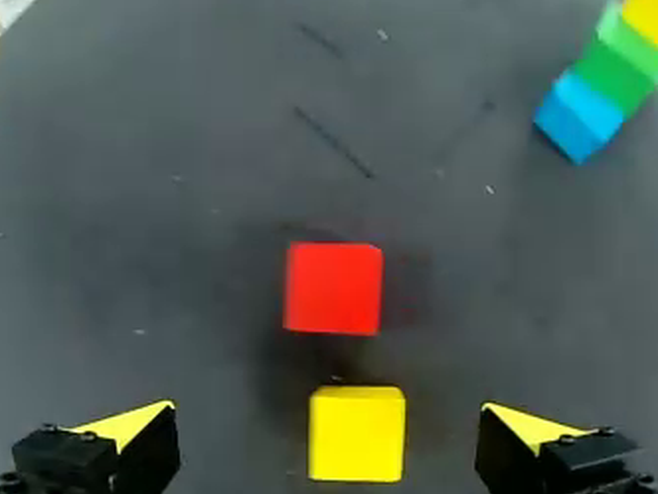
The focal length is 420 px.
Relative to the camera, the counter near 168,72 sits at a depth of 19.9 cm.
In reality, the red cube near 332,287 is 3.2 cm wide.
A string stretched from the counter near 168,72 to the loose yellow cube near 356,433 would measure 19.8 cm.
